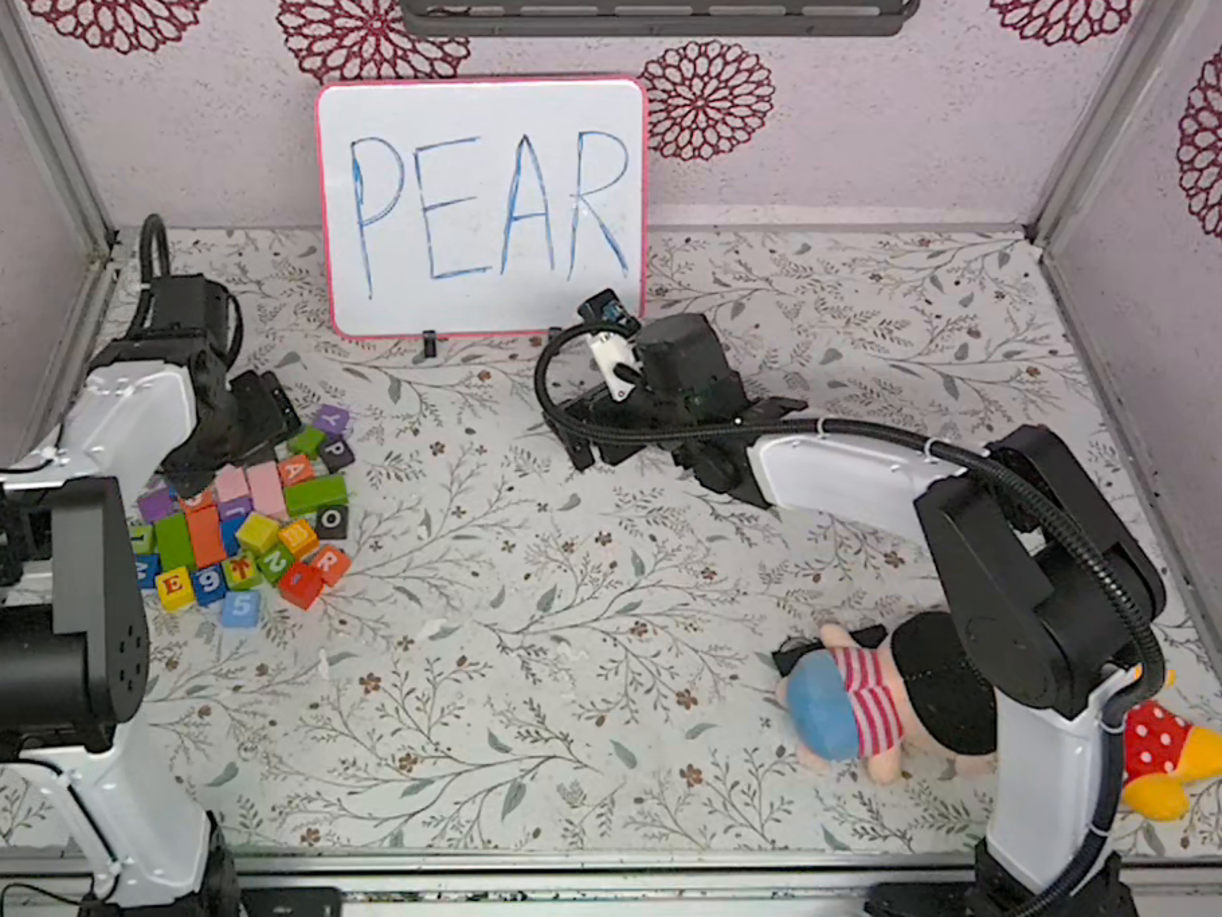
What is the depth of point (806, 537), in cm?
98.3
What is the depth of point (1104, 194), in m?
1.189
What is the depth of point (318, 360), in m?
1.118
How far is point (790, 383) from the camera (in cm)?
110.2
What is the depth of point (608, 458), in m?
0.891
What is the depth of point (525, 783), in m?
0.834
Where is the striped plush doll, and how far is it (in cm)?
(846, 701), 80.7 cm
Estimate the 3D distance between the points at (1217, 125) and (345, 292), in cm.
90.0
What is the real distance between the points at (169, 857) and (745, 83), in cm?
91.8
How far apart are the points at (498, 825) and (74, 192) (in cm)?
86.1
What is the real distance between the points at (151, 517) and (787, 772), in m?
0.629
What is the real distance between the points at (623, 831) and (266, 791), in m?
0.296
